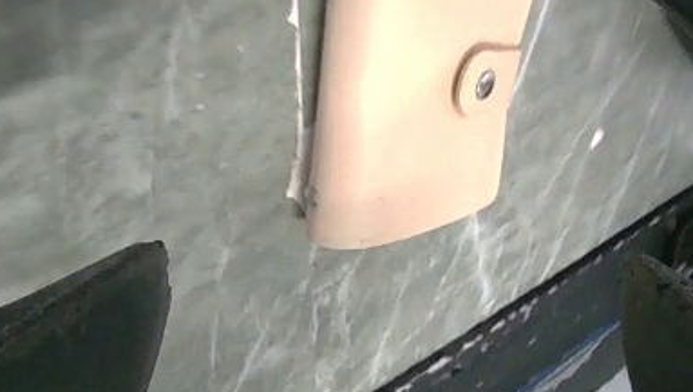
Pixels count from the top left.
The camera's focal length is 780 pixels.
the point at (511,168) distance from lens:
33 cm
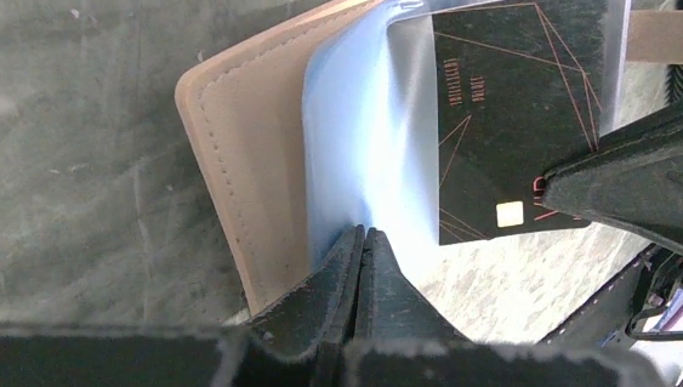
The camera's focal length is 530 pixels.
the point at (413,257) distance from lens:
18 cm
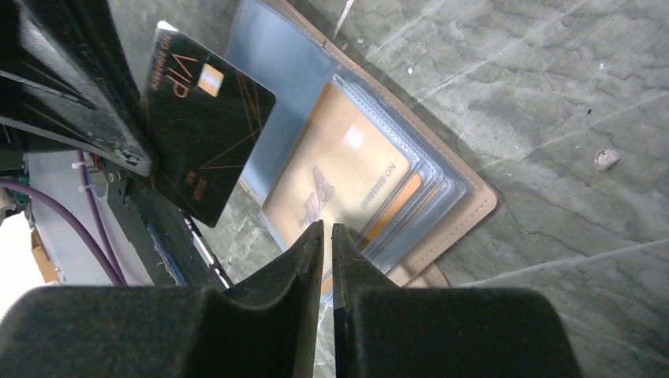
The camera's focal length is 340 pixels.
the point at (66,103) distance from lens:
15 cm
